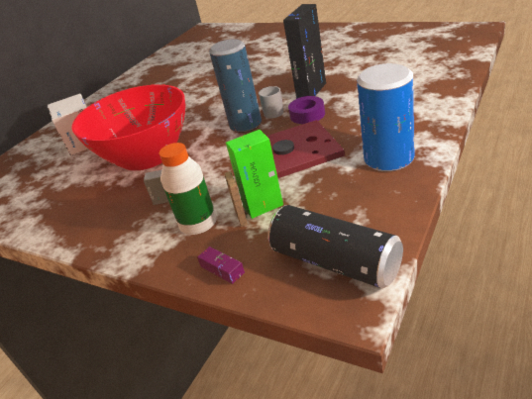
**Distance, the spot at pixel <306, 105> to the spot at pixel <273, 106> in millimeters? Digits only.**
53

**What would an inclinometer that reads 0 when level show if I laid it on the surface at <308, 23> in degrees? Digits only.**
90

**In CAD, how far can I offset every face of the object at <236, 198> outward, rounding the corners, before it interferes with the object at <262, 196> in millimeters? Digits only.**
4

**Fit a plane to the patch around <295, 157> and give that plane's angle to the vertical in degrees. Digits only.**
90

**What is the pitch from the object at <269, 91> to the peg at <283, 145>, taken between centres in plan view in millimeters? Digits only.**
134

